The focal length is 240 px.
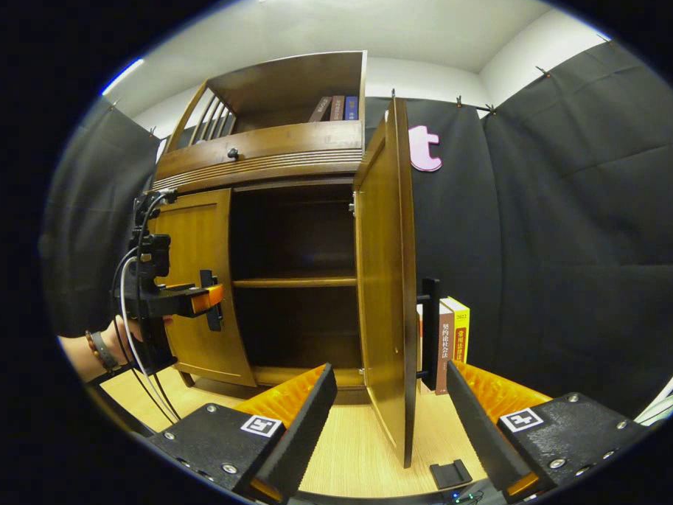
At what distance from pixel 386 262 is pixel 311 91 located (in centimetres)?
99.5

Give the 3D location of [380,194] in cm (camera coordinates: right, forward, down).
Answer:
(4.6, 24.7, -7.1)

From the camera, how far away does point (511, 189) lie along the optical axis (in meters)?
0.945

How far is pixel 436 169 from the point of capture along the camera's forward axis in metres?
1.110

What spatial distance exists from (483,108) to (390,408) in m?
1.785

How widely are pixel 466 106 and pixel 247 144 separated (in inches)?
56.18

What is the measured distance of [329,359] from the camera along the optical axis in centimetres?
67.6

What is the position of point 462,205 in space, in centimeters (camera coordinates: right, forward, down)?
(64.5, 107.8, -28.6)

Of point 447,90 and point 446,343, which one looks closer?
point 446,343

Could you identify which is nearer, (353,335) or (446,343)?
(446,343)

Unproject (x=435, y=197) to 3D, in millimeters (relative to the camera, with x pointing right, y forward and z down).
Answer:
(500, 1111, -330)

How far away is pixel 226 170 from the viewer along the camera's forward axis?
502mm

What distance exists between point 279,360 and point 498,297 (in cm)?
110.7

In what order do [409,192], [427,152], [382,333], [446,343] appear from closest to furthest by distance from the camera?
[409,192] < [382,333] < [446,343] < [427,152]

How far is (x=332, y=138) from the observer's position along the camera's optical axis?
1.601 feet

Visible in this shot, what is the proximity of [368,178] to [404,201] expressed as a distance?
0.601ft

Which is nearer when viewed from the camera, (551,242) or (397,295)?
(397,295)

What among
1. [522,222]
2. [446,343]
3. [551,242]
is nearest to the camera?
[446,343]

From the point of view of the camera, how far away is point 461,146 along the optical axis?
1086 mm

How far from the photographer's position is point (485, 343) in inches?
39.96

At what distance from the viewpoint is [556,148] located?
1.958 feet

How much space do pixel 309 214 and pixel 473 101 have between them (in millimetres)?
1462

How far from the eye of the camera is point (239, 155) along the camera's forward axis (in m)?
0.503
